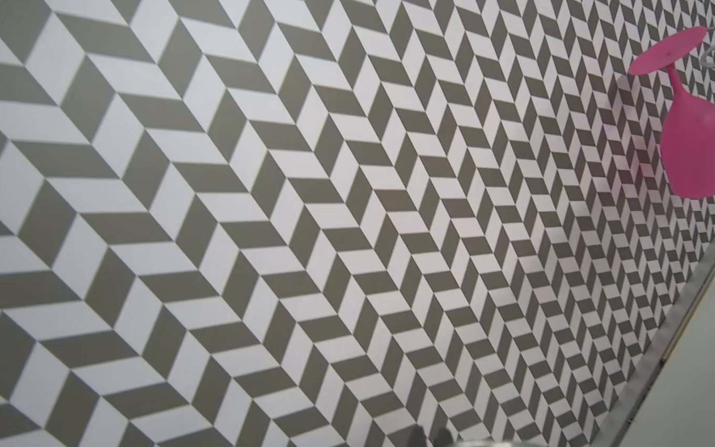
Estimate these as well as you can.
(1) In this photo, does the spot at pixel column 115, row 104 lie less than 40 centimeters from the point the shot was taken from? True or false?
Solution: True.
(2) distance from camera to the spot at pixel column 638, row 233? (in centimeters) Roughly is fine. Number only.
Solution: 44
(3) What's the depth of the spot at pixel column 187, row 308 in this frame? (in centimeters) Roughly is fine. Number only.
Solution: 25
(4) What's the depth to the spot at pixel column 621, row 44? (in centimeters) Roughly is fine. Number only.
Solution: 41
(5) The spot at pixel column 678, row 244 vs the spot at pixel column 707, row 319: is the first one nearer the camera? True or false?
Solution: False.
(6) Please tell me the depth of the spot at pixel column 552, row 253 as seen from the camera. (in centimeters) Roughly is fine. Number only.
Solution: 38
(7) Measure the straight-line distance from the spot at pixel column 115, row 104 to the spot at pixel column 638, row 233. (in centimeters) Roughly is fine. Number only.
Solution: 57
